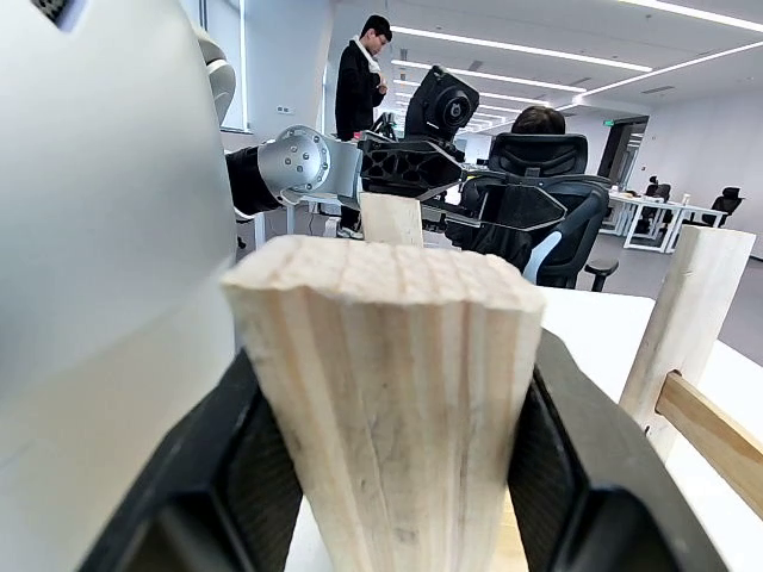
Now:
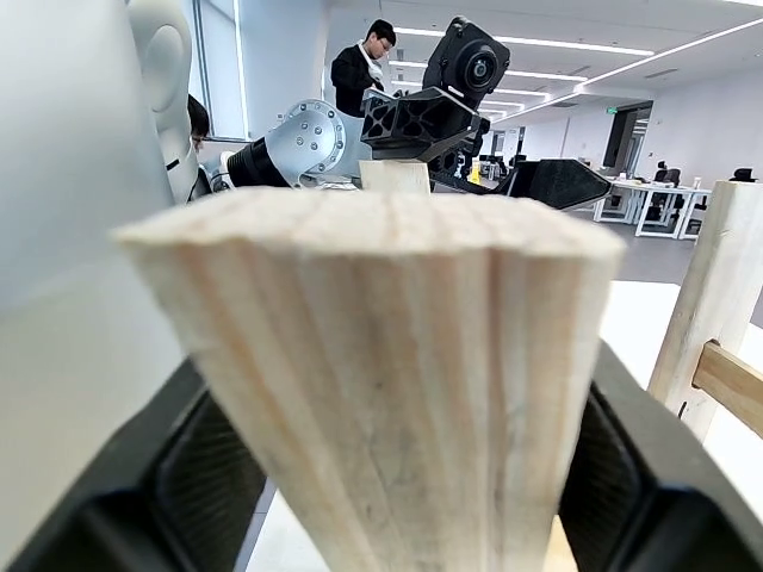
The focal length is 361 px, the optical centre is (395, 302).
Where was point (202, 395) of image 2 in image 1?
on the gripper
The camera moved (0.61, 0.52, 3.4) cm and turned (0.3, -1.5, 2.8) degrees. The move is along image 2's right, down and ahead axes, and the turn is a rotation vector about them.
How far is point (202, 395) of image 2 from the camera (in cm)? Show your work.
In image 1: it moves with the camera, so can't triangulate
Estimated depth ~ 5.8 cm
